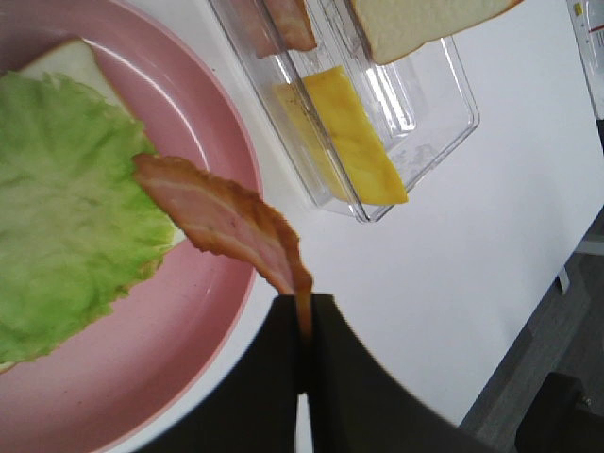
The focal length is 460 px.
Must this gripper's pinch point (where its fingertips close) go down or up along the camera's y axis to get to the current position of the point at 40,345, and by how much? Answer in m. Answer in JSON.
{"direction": "down", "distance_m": 0.026}

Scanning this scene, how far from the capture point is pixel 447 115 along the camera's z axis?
34.8 cm

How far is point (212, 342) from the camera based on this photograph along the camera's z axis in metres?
0.24

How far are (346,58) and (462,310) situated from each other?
233 millimetres

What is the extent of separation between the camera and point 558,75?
48.2 cm

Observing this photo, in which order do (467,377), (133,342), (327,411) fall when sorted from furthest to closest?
(467,377)
(133,342)
(327,411)

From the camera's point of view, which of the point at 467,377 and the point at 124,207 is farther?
the point at 467,377

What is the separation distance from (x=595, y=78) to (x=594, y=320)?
2.15 metres

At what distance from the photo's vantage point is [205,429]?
64mm

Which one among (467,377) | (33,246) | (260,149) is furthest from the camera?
(467,377)

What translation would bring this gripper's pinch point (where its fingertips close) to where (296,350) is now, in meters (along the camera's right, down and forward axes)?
(-0.001, -0.003, -0.027)

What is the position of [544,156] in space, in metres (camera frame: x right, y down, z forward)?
(0.244, -0.050, 0.470)

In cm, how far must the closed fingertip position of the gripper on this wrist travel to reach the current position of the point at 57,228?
12.9

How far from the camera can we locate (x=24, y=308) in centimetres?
19.0

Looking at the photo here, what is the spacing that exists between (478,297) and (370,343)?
0.424ft

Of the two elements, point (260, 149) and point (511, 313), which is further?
point (511, 313)

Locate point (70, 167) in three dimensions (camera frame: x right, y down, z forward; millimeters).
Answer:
(-97, -16, 199)

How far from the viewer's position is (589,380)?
2.25m

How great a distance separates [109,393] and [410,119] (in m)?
0.27

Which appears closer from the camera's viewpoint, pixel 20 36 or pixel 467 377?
pixel 20 36

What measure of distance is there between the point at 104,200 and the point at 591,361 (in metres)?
2.63

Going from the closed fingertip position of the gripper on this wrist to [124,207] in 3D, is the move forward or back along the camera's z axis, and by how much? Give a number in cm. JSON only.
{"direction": "forward", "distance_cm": 9.1}

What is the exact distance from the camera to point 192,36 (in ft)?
0.85

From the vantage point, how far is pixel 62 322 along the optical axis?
0.20 meters

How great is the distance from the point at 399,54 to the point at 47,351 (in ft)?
0.86

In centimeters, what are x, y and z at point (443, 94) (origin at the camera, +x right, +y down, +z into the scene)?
(10.5, -8.2, 34.4)

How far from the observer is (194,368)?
0.23 metres
